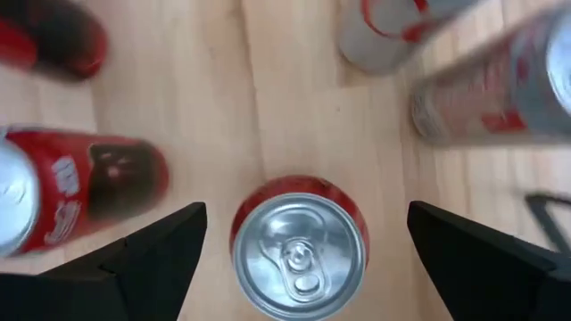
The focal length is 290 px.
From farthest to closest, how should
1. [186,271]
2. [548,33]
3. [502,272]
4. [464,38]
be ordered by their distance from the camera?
[464,38] > [548,33] > [186,271] > [502,272]

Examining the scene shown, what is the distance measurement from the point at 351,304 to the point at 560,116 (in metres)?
0.19

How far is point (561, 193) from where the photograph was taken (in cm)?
23.2

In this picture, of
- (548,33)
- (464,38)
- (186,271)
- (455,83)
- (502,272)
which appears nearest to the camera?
(502,272)

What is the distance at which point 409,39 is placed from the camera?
16.2cm

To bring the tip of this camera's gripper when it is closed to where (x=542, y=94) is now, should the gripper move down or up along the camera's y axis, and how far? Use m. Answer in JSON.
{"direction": "up", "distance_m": 0.046}

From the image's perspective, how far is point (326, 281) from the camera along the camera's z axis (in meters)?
0.12

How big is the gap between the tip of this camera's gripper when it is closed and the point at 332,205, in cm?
1.1

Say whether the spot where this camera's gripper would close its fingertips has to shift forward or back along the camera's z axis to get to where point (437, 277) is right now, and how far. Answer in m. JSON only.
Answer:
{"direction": "back", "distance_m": 0.019}

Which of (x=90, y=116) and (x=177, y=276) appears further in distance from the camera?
(x=90, y=116)

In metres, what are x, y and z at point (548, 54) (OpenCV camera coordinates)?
(0.106, -0.043, 0.115)

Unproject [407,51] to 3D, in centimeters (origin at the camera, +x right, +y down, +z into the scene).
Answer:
(7.8, -7.0, 18.1)

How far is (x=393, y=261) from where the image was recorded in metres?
0.24

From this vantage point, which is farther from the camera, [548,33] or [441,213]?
[548,33]

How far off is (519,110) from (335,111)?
0.13 metres

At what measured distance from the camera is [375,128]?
9.34 inches

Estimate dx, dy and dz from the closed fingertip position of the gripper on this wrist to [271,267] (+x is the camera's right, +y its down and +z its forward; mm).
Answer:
(-15, 25, 10)

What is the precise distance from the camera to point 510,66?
12.7 centimetres

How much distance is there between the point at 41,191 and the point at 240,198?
0.14 meters

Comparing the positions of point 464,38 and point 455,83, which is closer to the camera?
point 455,83

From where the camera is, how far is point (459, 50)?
23.3 cm

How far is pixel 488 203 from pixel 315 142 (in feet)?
0.49

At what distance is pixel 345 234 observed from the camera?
116 millimetres

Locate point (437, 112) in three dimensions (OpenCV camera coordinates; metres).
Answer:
(0.103, -0.033, 0.192)

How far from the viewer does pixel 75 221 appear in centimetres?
14.0

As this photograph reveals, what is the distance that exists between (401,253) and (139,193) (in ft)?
0.68

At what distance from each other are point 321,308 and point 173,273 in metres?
0.07
